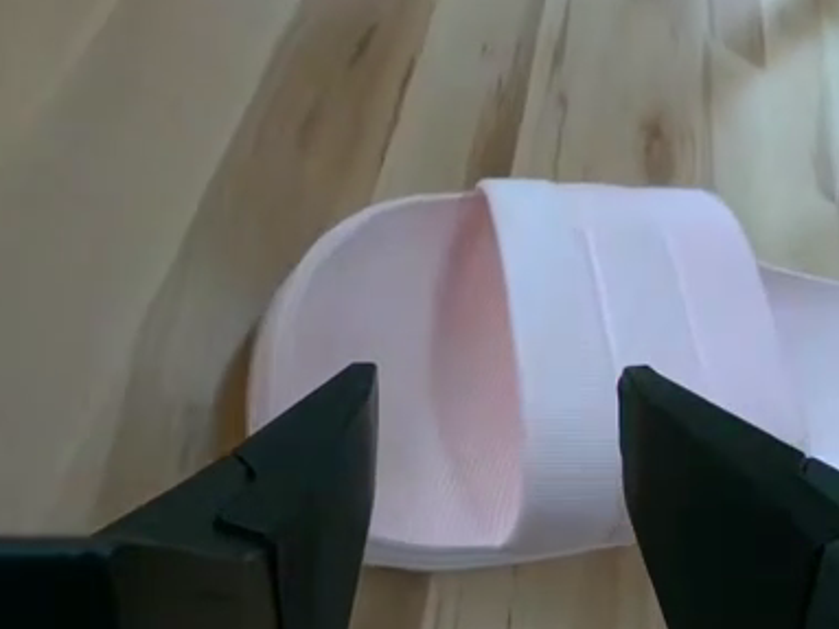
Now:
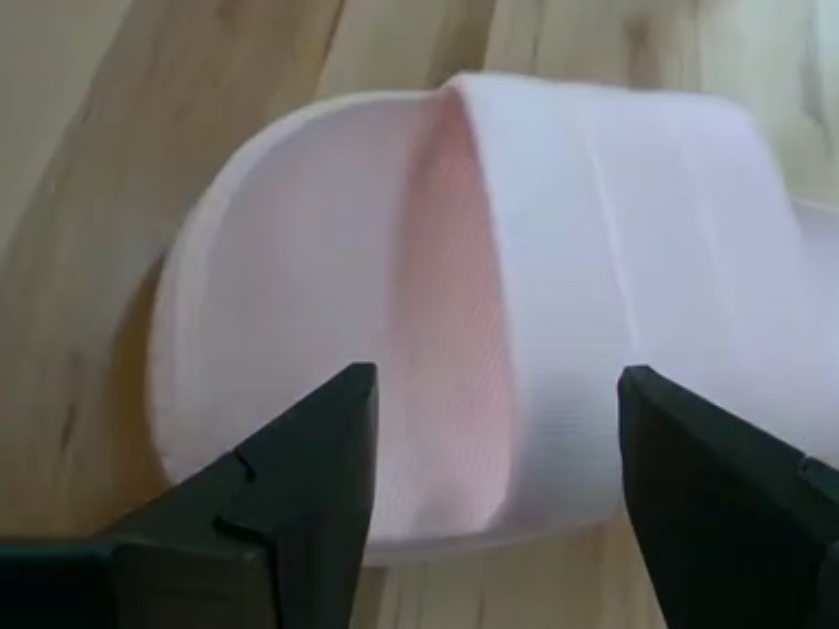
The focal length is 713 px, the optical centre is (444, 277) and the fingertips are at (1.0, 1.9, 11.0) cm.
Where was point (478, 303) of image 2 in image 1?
[499, 362]
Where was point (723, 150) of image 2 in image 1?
[704, 236]
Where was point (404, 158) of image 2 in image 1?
[443, 247]
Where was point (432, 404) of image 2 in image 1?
[461, 441]
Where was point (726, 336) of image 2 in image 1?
[702, 389]
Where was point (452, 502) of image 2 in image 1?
[475, 522]
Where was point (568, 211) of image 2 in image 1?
[567, 289]
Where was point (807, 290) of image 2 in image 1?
[776, 352]
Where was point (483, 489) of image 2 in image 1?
[500, 510]
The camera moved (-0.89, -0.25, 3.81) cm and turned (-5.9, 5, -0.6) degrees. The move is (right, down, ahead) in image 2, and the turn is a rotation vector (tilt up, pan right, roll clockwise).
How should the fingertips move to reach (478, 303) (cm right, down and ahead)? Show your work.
In image 1: (499, 362)
Lens distortion: small
With the camera's turn undone = (499, 362) rotated by (5.9, -5, 0.6) degrees = (436, 288)
Disparity in x = 436 - 478 = -42 px
Pixels from centre = 436 - 444 = -8 px
Depth = (focal length * move right - pixels from centre * move ahead) / disparity = (713 * (-0.89) - (-8) * 3.81) / (-42) = (-634.57 - (-30.48)) / (-42) = -604.09 / (-42) = 14.4 cm
Right of the camera = (x - centre x) * depth / focal length = (478 - 444) * 14.4 / 713 = 0.7 cm
Down from the camera = (y - centre y) * depth / focal length = (303 - 277) * 14.4 / 713 = 0.5 cm
Offset = (right, down, depth) - fingertips = (0.7, 0.5, 14.4) - (1.0, 1.9, 11.0) = (-0.3, -1.4, 3.4) cm
Between the fingers? no
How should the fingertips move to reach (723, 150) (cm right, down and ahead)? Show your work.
In image 1: (704, 236)
Lens distortion: small
With the camera's turn undone = (704, 236) rotated by (5.9, -5, 0.6) degrees = (639, 166)
Disparity in x = 639 - 723 = -84 px
Pixels from centre = 639 - 444 = 195 px
Depth = (focal length * move right - pixels from centre * move ahead) / disparity = (713 * (-0.89) - 195 * 3.81) / (-84) = (-634.57 - 742.95) / (-84) = -1377.52 / (-84) = 16.4 cm
Right of the camera = (x - centre x) * depth / focal length = (723 - 444) * 16.4 / 713 = 6.4 cm
Down from the camera = (y - centre y) * depth / focal length = (150 - 277) * 16.4 / 713 = -2.9 cm
Offset = (right, down, depth) - fingertips = (6.4, -2.9, 16.4) - (1.0, 1.9, 11.0) = (5.4, -4.8, 5.4) cm
Between the fingers? no
